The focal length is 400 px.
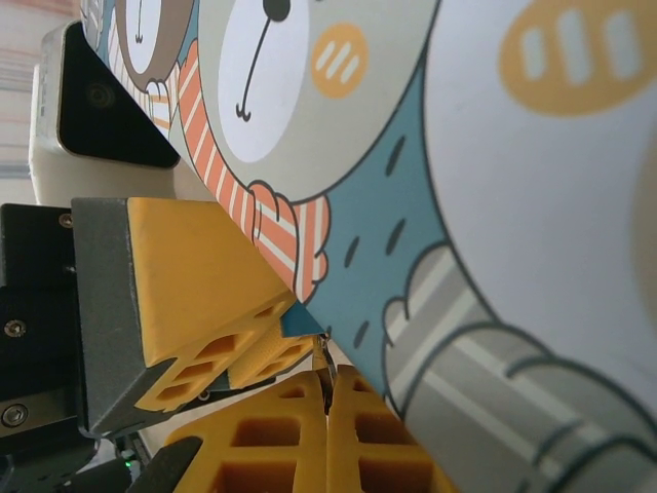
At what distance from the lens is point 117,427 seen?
0.092 metres

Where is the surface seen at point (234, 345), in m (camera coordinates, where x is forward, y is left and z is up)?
(0.081, 0.019, -0.020)

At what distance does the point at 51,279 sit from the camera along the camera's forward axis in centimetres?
11.0

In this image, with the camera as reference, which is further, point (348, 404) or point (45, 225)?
point (45, 225)

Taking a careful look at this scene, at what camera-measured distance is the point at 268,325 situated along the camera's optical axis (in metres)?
0.080

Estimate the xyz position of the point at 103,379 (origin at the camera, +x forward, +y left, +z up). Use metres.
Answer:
(0.083, 0.048, -0.028)

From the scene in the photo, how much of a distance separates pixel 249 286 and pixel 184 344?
0.049 feet

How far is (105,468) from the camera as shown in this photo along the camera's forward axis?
0.401 meters

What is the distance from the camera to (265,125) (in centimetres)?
4.7

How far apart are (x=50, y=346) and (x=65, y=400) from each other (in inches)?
0.61

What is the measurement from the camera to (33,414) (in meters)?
0.105

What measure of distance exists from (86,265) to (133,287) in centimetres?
2.6

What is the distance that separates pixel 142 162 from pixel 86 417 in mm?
83

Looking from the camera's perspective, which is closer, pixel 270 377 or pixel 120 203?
pixel 120 203

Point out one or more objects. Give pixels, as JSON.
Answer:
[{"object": "key", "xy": [324, 361]}]

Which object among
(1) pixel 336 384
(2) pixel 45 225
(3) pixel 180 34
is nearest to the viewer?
(3) pixel 180 34

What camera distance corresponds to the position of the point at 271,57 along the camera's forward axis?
4.4cm

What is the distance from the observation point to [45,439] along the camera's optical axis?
107 millimetres
